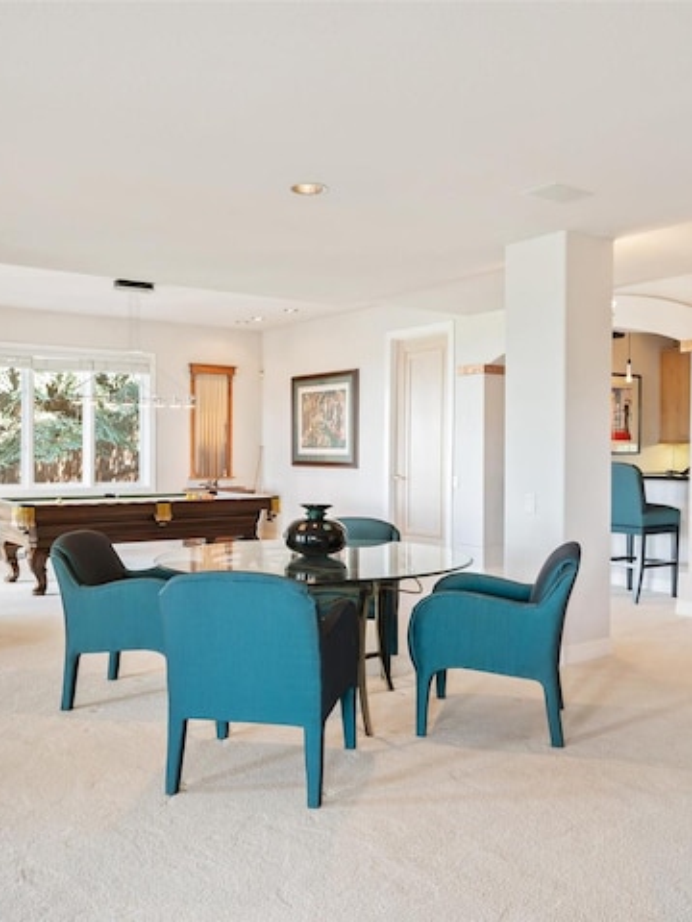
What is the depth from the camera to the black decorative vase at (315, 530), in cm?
403.9
